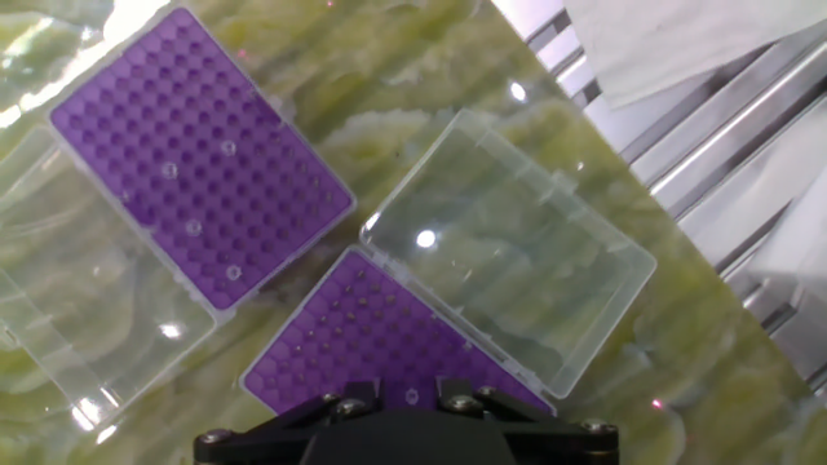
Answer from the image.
Ignore everything else; how wide is the purple holder @ 220,180?
7.9 centimetres
real length of the purple holder @ 220,180?
11.9 centimetres
distance camera the purple holder @ 220,180
26.5 centimetres
